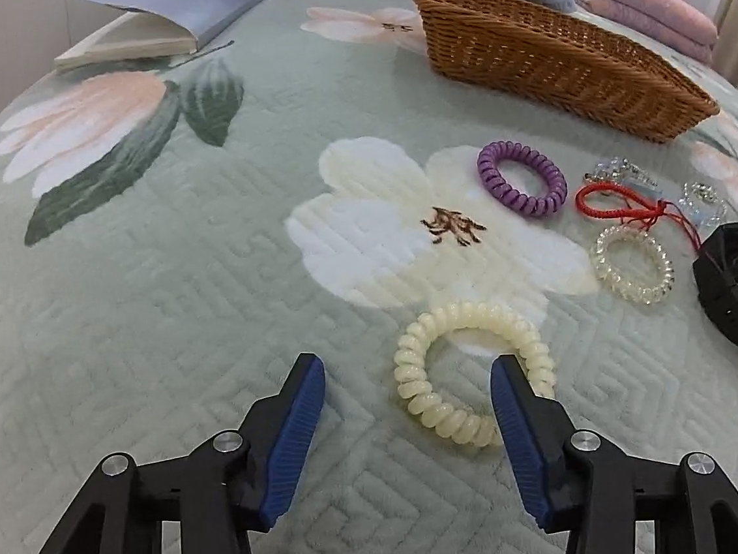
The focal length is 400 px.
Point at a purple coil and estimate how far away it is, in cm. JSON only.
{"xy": [493, 153], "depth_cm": 21.9}
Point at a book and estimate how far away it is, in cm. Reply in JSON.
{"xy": [175, 5], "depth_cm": 28.3}
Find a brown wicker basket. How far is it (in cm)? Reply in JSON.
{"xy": [486, 38], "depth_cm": 25.3}
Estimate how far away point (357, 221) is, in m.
0.173
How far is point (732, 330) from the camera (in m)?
0.161
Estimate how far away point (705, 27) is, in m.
1.036
